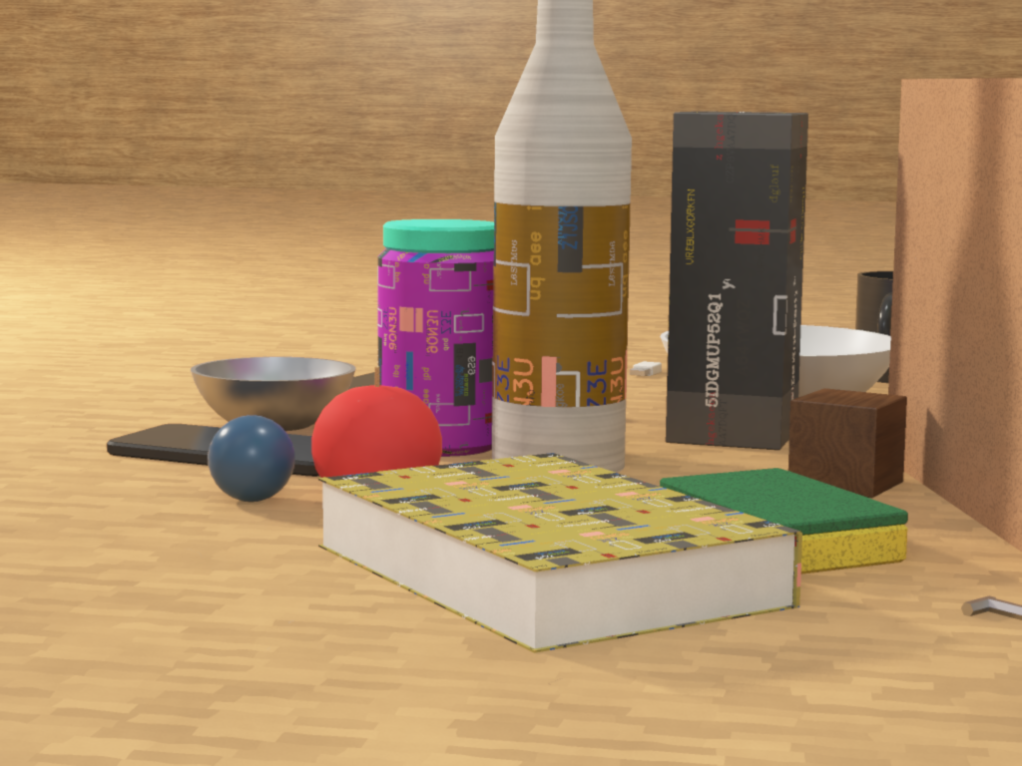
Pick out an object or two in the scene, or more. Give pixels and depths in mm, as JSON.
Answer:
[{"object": "ball", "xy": [251, 458], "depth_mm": 945}, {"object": "cube", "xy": [849, 439], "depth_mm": 995}]

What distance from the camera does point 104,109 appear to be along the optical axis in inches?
154.01

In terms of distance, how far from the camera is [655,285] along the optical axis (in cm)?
204.9

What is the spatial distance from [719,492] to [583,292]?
17.4 centimetres

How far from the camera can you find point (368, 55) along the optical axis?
3.792 metres

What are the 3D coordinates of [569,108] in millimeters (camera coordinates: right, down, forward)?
(31, -148, 1010)

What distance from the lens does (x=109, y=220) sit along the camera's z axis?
2.913m

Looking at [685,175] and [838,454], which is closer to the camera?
[838,454]

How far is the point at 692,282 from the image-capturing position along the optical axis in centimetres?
112.2

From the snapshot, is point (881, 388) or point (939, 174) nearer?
point (939, 174)

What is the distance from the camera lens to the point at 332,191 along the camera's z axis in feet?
12.465

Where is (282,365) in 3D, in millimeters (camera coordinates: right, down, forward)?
(-149, -11, 1228)

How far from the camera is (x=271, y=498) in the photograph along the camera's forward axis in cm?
97.8

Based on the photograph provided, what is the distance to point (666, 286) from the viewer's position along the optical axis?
2.040 meters

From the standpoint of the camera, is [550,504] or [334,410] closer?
[550,504]

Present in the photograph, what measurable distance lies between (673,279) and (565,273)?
128mm

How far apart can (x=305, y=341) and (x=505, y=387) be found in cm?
55.9

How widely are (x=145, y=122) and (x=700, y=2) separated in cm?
117.2
